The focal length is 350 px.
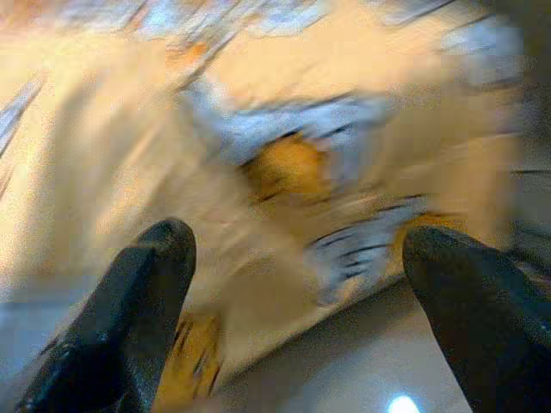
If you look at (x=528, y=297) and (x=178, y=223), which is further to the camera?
(x=178, y=223)

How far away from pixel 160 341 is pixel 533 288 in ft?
0.254

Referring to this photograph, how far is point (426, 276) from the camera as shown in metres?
0.091

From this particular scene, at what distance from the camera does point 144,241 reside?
7.8 centimetres

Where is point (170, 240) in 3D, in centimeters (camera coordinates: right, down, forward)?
(-2.5, 0.9, 8.5)

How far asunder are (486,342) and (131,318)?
0.070m

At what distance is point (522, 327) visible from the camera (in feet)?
0.199

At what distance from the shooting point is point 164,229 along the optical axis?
87mm

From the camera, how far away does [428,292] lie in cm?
9.3

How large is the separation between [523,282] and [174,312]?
77 mm

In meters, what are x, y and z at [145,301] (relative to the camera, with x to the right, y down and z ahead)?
(-0.025, 0.019, 0.067)

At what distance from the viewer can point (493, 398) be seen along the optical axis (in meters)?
0.072

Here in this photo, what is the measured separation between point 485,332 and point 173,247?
0.235 feet

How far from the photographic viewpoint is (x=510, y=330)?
0.205 ft

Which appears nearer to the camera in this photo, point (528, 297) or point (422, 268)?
point (528, 297)

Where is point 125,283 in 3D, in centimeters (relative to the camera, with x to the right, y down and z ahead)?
(-2.8, 1.5, 6.6)

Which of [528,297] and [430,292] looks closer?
[528,297]

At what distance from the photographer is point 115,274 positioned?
0.220 ft

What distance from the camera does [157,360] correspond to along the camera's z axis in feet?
0.250

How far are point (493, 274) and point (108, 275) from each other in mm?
75
